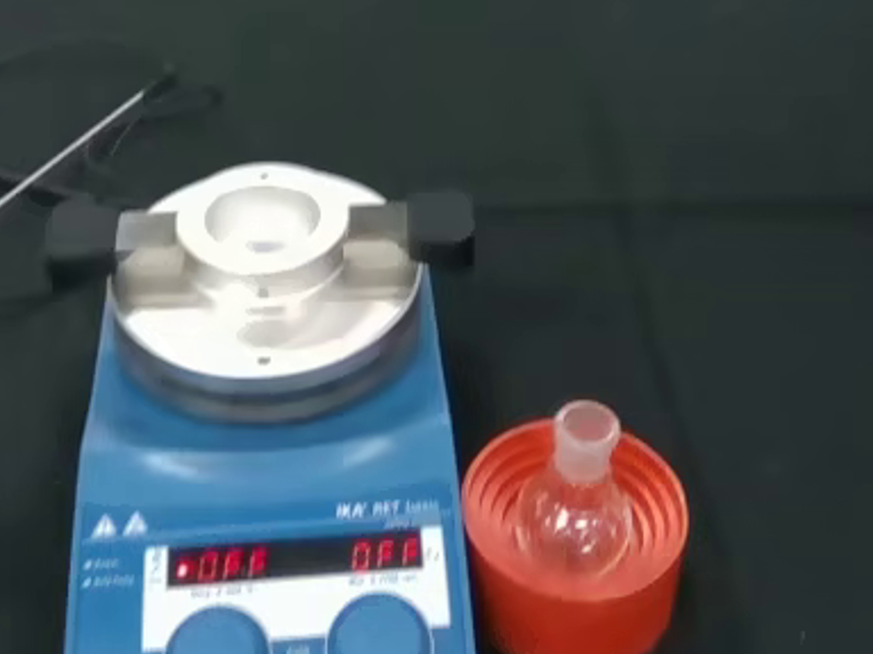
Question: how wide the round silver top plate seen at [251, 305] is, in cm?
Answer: 10.6

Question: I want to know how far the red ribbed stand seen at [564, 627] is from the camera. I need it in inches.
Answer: 21.9

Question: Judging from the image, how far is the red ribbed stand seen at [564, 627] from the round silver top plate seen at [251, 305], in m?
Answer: 0.185

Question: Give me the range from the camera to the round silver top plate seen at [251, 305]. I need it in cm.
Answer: 59.9

